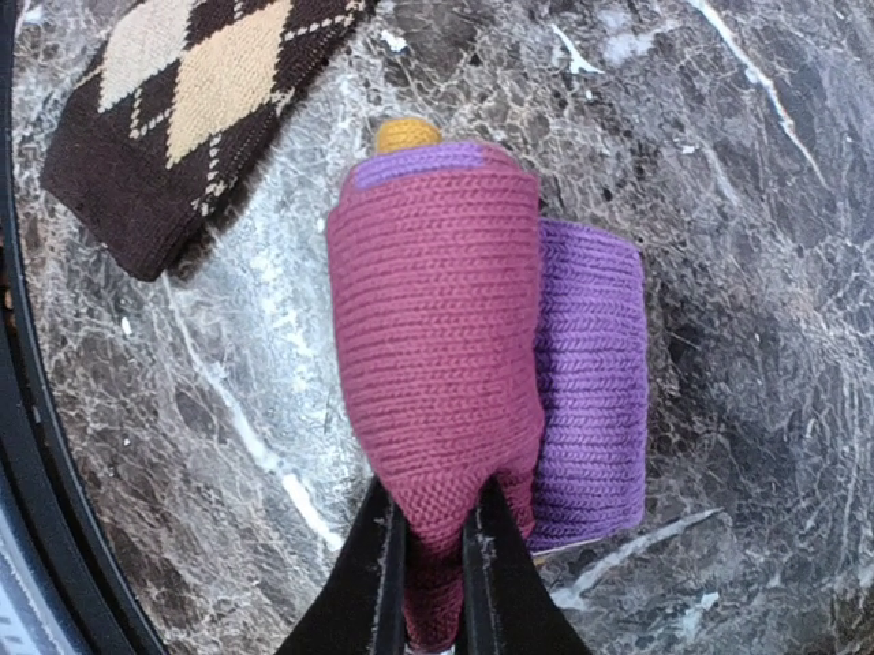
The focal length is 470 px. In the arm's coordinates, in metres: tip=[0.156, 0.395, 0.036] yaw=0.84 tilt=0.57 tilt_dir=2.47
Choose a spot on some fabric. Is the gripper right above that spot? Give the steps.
Fabric: at (178, 105)
Spot straight below the gripper: (429, 495)
Offset right in the image ≈ -0.067 m
Offset up in the image ≈ 0.088 m
Image right, in the arm's axes = (cos(yaw), sin(yaw)) = (cos(0.84), sin(0.84)) = (0.667, 0.745)
Image up, in the arm's axes = (-sin(yaw), cos(yaw)) = (-0.745, 0.667)
Move = offset right * image right + offset up * image up = -0.067 * (0.667, 0.745) + 0.088 * (-0.745, 0.667) = (-0.110, 0.009) m
Target = tip + move = (0.156, 0.395) + (-0.110, 0.009) = (0.046, 0.404) m
Length of the move = sqrt((-0.110)^2 + 0.009^2) = 0.110 m
Lined up (within 0.02 m)? 0.110 >= 0.02, so no
